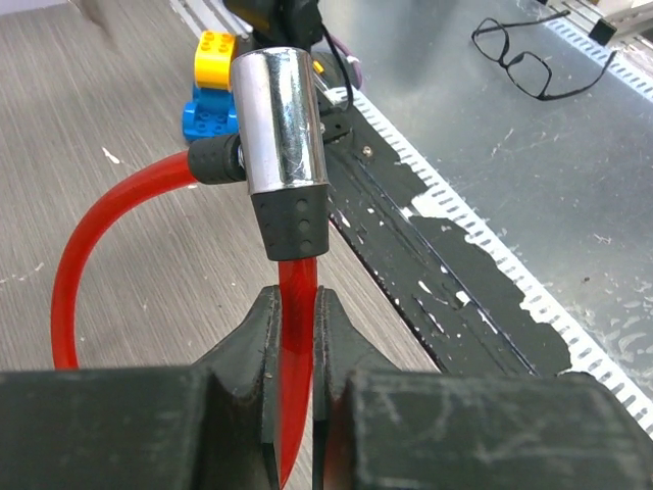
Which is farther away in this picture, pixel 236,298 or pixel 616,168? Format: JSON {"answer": "pixel 616,168"}
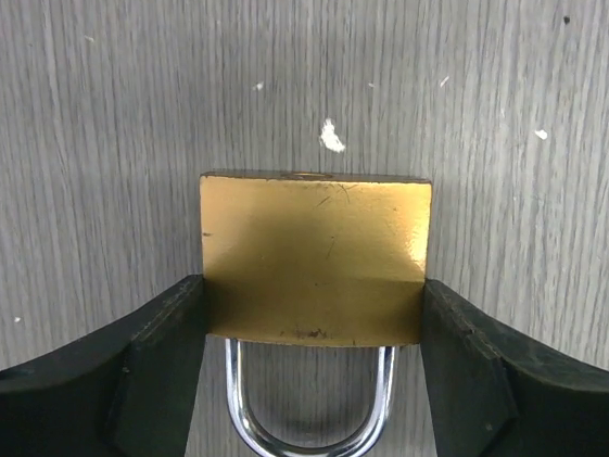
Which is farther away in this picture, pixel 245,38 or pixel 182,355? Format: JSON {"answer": "pixel 245,38"}
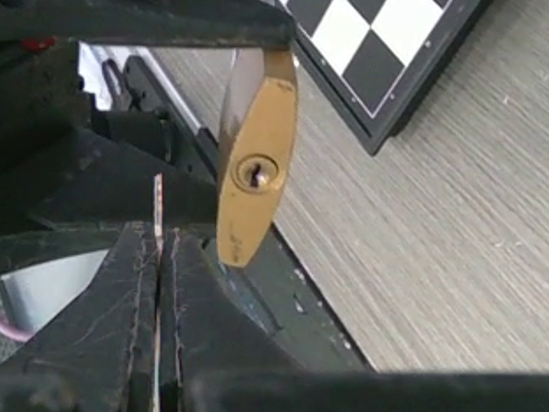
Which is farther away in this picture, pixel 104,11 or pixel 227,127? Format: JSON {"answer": "pixel 227,127"}
